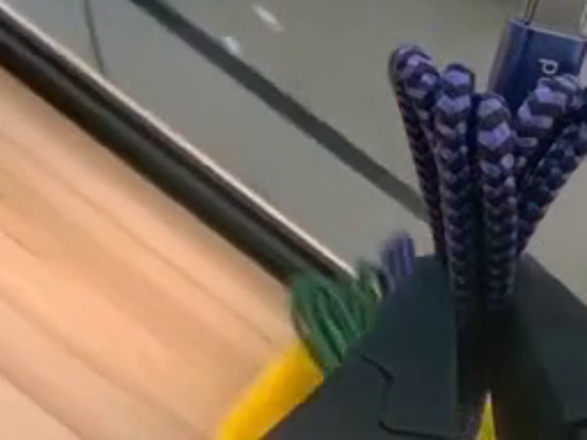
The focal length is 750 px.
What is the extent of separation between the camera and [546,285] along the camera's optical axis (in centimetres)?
8.9

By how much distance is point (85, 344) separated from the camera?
36.9cm

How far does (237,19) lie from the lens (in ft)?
6.251

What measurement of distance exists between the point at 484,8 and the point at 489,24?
8.3 centimetres

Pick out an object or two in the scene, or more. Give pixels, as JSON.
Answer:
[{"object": "folded purple braided cable", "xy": [491, 156]}]

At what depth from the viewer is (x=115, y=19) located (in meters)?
1.747

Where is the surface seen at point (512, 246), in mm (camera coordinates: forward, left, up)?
(90, -27, -3)

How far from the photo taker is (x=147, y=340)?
38.1 cm

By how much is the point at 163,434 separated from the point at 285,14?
1757mm

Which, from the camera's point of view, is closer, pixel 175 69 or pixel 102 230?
pixel 102 230

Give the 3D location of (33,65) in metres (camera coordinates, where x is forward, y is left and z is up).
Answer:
(0.433, 0.144, 0.088)

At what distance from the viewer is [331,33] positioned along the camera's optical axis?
6.607 feet

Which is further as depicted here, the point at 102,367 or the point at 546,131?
the point at 102,367

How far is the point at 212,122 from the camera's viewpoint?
166.9 centimetres

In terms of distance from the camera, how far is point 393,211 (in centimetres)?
170.4

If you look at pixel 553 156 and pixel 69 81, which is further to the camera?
pixel 69 81

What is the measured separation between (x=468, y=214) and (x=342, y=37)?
1.993m

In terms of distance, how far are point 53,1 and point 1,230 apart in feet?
4.849
